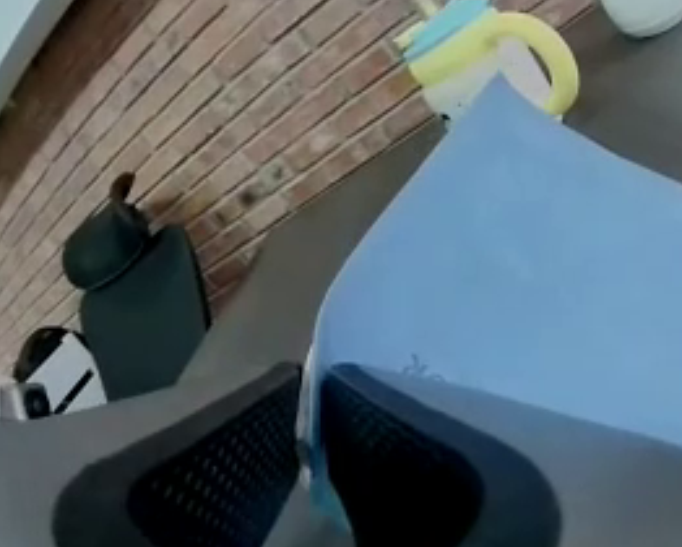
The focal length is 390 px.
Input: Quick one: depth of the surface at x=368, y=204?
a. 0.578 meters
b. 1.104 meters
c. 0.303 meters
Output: a
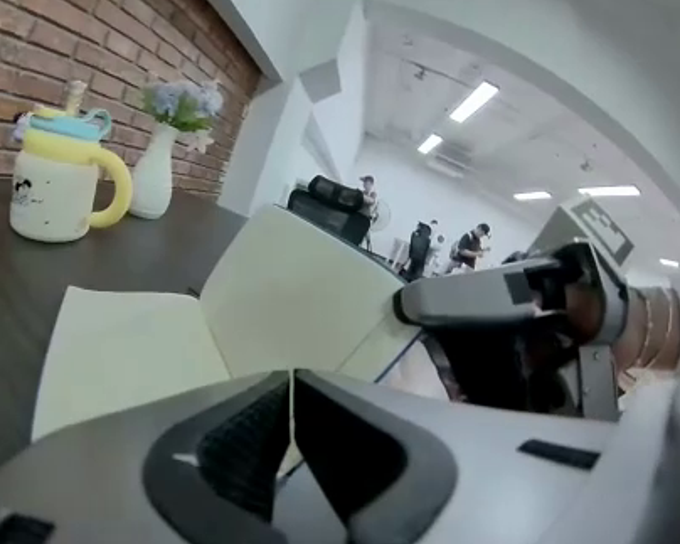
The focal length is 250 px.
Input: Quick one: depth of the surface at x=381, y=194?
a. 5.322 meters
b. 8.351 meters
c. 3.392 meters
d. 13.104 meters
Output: a
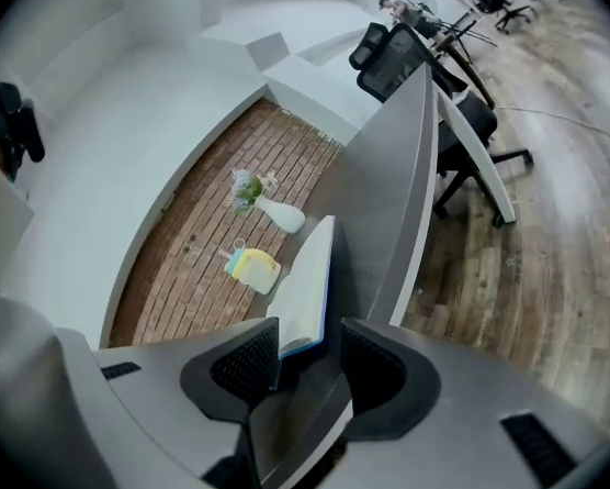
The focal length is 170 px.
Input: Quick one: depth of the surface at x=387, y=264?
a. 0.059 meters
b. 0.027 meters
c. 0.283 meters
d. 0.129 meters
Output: d
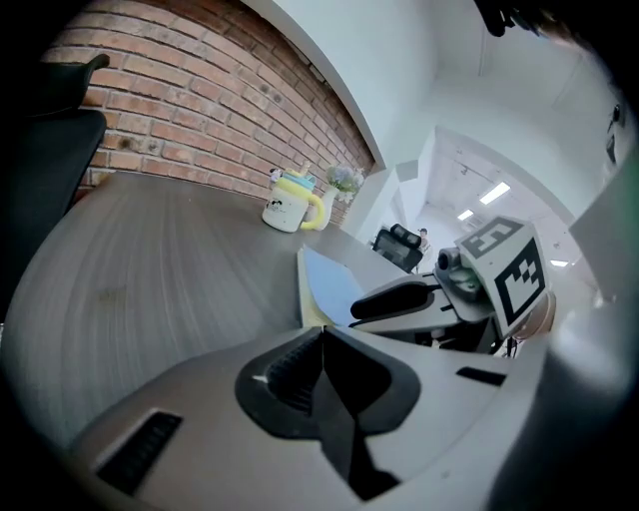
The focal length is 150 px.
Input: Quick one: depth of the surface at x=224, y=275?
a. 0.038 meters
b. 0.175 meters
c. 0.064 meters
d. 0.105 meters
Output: b
